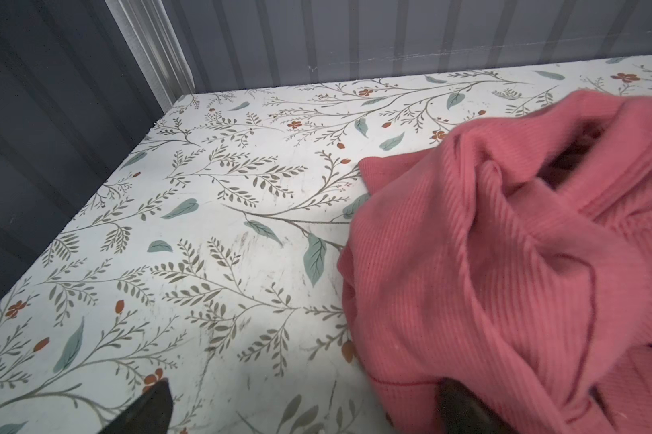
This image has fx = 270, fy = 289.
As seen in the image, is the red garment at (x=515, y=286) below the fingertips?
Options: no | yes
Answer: no
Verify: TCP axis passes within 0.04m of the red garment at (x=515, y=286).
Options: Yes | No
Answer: No
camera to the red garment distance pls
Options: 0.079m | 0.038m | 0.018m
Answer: 0.079m
